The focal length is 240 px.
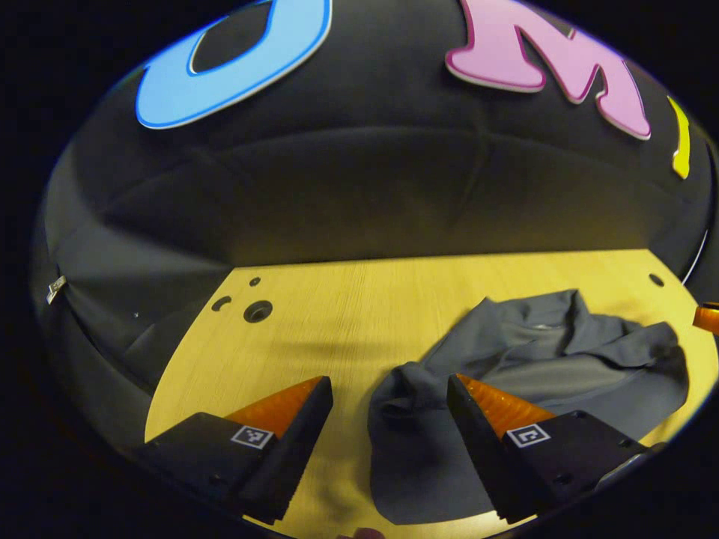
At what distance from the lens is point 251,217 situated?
340 mm

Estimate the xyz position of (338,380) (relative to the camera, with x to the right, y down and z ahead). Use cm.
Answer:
(-2.8, 14.5, 24.9)

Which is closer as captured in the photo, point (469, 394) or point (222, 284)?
point (469, 394)

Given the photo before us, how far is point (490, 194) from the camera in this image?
271 millimetres

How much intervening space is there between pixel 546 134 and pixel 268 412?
0.385m

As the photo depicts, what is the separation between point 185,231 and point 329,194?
299 millimetres

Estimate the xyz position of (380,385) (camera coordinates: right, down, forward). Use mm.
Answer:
(19, 137, 221)

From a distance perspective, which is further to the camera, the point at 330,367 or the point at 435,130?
the point at 330,367

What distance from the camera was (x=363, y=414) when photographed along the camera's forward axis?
0.208 metres

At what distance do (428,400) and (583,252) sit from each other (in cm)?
46.6

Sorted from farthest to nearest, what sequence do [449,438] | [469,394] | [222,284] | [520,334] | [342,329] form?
[222,284] > [342,329] > [520,334] > [449,438] > [469,394]

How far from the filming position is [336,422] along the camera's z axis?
203mm

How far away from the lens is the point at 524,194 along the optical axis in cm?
25.6

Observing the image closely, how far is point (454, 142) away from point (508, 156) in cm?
7.3

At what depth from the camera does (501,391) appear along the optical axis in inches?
4.00

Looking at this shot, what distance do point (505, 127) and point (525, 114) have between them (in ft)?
0.115

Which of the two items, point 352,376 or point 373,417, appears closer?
point 373,417

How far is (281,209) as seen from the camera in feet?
1.072

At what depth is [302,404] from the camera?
0.109 metres

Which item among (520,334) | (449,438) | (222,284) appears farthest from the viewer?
(222,284)

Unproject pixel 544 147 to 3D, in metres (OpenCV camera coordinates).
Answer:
(0.220, -0.175, 0.191)

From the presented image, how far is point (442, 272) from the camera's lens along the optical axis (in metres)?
0.375

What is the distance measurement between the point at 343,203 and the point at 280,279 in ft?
0.690
